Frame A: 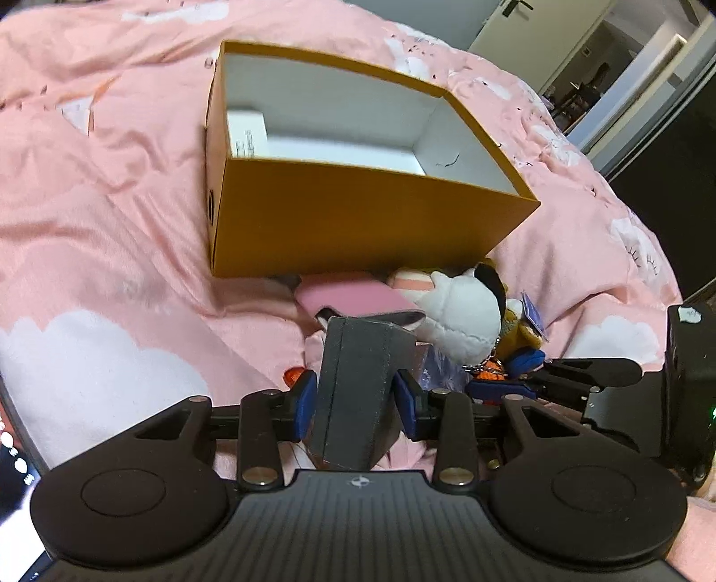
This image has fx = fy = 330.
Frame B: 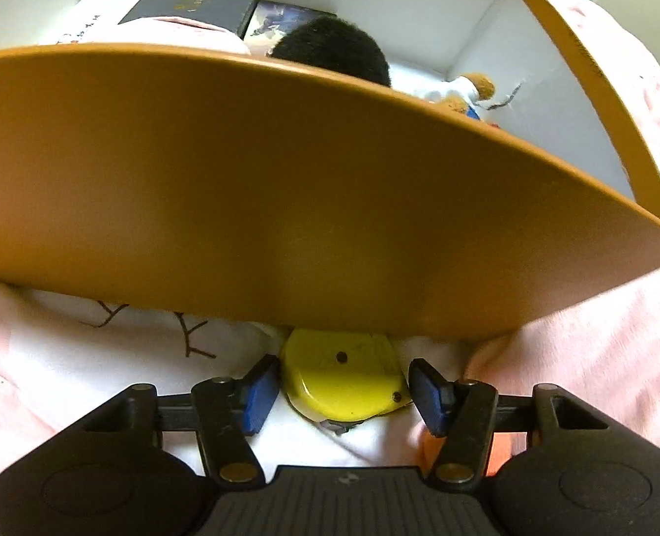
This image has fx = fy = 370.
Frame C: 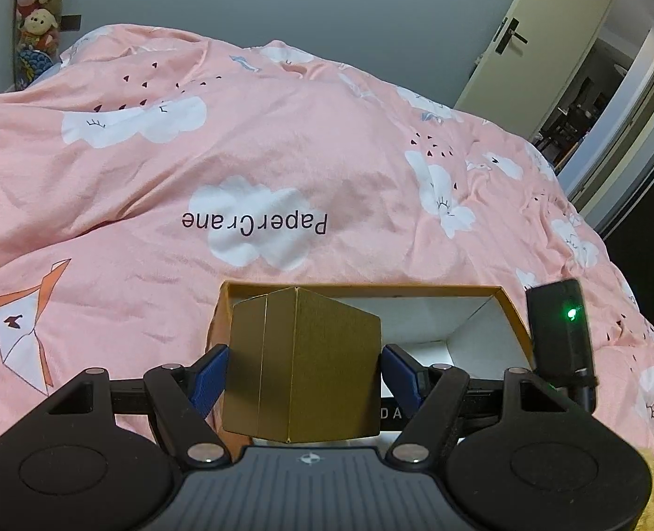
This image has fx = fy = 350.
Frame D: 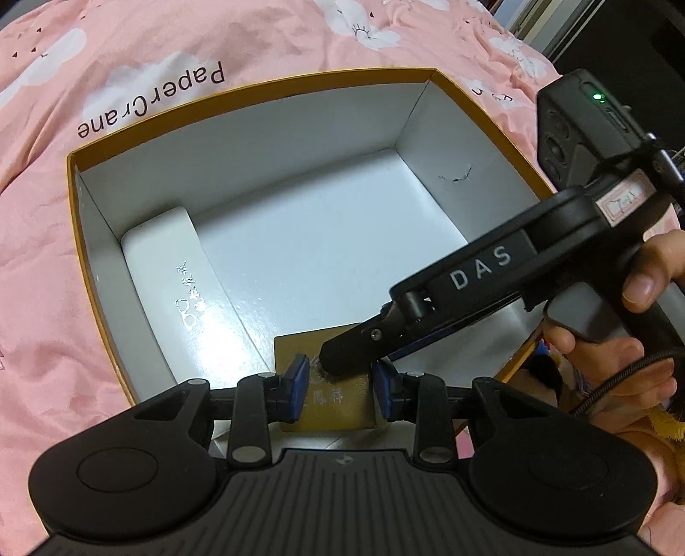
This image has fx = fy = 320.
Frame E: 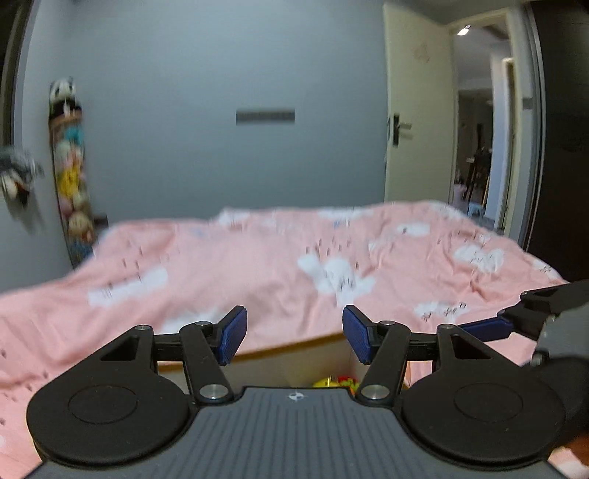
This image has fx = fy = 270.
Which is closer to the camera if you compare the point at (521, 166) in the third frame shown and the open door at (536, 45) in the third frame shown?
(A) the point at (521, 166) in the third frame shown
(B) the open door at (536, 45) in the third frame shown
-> A
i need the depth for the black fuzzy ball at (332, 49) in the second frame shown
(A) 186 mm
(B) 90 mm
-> B
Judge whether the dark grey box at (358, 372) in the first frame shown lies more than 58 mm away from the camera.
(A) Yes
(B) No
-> A
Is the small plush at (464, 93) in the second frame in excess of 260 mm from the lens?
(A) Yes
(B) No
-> B
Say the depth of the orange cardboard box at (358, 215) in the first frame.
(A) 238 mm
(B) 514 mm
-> A
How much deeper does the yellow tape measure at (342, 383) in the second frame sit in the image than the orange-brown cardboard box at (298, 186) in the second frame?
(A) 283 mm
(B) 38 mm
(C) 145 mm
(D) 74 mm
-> D
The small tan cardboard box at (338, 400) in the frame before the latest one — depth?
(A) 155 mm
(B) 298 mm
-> A
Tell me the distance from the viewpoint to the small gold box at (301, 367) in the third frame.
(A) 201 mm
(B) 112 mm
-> B
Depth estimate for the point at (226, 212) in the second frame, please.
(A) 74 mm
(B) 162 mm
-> A
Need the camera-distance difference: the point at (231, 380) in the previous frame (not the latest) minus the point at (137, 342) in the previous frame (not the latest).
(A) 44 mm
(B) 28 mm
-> A
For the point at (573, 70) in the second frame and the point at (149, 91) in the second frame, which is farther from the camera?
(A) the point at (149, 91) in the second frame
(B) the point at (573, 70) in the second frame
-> B
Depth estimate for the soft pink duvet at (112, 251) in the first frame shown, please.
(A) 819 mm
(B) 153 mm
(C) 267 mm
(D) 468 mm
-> B
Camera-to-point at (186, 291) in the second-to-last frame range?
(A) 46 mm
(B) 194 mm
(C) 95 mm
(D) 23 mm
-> B
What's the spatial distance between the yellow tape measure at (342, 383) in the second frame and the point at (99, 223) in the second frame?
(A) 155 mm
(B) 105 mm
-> B
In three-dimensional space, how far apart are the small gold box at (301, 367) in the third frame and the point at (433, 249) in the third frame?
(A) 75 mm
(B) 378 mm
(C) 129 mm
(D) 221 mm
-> B
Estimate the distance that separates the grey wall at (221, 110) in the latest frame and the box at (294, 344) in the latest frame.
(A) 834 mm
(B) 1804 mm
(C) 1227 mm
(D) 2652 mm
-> B
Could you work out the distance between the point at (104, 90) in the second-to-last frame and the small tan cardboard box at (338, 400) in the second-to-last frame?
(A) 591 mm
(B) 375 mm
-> B
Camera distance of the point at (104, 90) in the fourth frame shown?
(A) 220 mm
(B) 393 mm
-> A
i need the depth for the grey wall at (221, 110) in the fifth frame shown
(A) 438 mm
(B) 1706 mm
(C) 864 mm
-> B
